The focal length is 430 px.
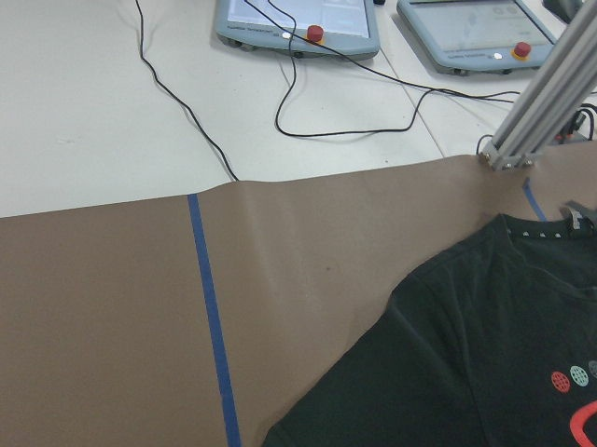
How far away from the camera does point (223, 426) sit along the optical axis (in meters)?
0.35

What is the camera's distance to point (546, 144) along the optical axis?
528mm

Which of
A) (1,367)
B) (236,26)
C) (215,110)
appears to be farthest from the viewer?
(236,26)

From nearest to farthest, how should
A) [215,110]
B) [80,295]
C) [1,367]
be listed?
[1,367] → [80,295] → [215,110]

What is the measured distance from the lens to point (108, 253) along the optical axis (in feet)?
1.37

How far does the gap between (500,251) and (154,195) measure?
1.423 feet

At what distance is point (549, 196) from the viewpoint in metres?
0.54

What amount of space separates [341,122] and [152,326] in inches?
18.41

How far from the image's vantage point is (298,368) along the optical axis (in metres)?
0.38

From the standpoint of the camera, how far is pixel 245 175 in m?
0.63

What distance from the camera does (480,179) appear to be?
0.53 meters

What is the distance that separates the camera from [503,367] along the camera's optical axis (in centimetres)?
40.2

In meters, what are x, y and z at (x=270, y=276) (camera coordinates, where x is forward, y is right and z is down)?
(0.427, -0.028, 0.049)

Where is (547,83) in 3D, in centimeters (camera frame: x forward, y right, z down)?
(44.7, 25.6, -14.8)

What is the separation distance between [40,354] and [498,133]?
20.86 inches

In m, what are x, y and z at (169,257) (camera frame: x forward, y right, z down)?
(0.423, -0.126, 0.031)

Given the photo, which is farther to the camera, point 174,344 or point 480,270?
point 480,270

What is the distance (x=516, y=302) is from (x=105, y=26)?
0.78 m

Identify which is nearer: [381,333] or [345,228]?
[381,333]

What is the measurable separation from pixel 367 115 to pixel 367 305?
0.41 meters

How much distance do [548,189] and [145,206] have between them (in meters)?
0.48

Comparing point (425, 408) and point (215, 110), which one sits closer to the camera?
point (425, 408)

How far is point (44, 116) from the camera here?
632 mm
